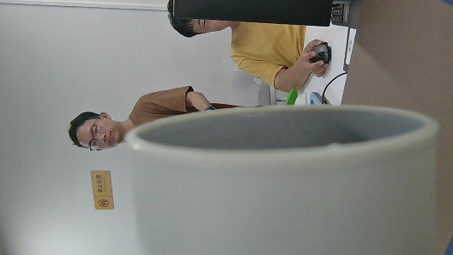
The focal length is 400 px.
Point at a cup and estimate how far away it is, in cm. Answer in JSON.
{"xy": [276, 203], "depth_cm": 10.2}
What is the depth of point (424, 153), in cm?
13.6
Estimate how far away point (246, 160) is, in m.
0.102
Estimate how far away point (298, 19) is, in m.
0.798
